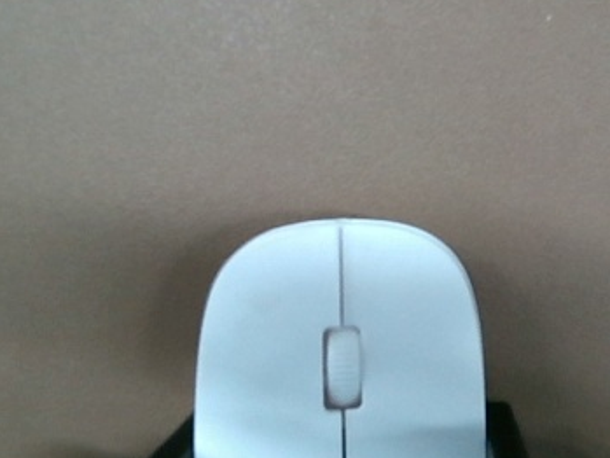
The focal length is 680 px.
[request] Where along the depth axis is the mouse located at (338, 401), counting from the camera?
A) 5 in B) 3 in
[reply] A)
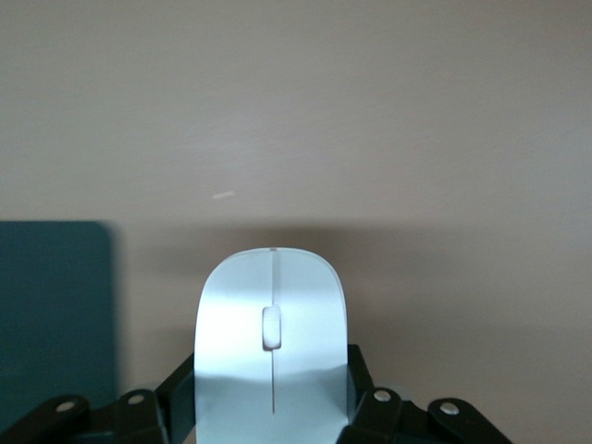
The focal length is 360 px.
[request] Where along the depth axis is the white mouse located at (271, 342), counting from the camera?
A) 9 in B) 2 in C) 5 in D) 3 in
[reply] C)
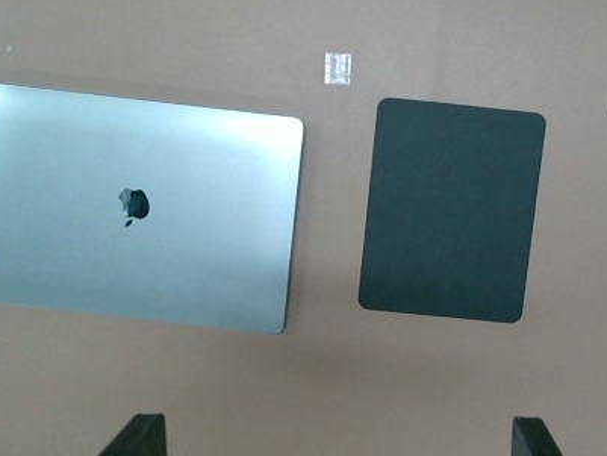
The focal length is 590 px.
[request] Where along the depth axis is the flat black mat located at (451, 211), counting from the camera?
A) 13 in B) 4 in C) 22 in D) 8 in
[reply] C)
